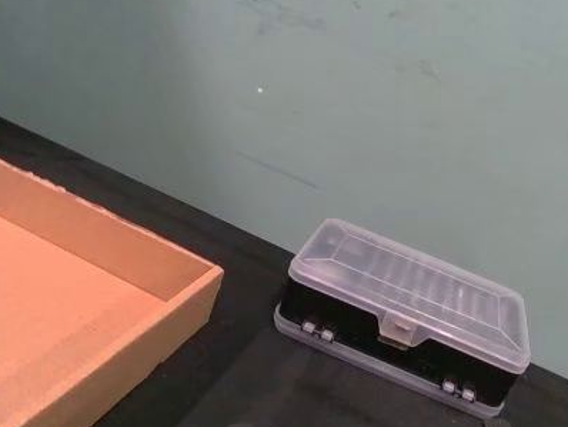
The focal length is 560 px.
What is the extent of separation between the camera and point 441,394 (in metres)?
0.336

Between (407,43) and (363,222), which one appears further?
(363,222)

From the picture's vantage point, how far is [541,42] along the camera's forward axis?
22.45 inches

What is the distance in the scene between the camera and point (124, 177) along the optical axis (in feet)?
1.586

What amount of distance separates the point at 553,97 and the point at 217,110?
40.7 centimetres

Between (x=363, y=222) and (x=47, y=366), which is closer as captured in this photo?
(x=47, y=366)

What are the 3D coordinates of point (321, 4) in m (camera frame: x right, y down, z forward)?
(0.044, -0.238, 0.654)

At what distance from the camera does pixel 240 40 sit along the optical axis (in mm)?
708

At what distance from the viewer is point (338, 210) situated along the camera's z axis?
2.374 ft

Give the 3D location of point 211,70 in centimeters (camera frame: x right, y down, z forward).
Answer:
(-9.0, -18.1, 73.5)

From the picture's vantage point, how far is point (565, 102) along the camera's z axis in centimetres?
57.7

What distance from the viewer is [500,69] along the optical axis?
594mm

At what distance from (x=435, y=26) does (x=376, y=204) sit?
219 millimetres

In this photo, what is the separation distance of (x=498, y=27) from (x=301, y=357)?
0.430m

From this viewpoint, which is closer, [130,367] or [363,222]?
[130,367]

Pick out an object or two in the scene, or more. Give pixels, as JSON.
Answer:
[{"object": "clear lid", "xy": [406, 329]}]

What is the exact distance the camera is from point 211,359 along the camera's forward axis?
1.049ft

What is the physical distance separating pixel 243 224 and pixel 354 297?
1.535ft
